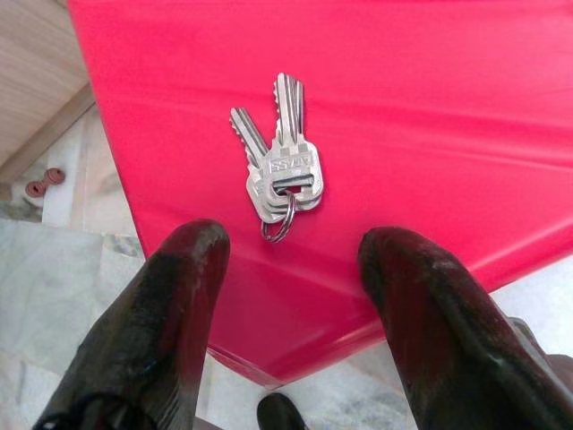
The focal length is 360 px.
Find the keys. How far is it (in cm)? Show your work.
Position in the image: (282, 170)
Opposite edges: (248, 164), (316, 148)
Span in the image = sqrt((316 - 248)**2 + (164 - 148)**2) = 70 px
True span ~ 2.5 cm
Distance from the camera = focal length * true span / span in the image = 360 * 2.5 / 70 = 12.9 cm
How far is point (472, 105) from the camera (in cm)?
10.9
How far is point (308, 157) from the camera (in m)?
0.118
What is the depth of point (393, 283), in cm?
7.8
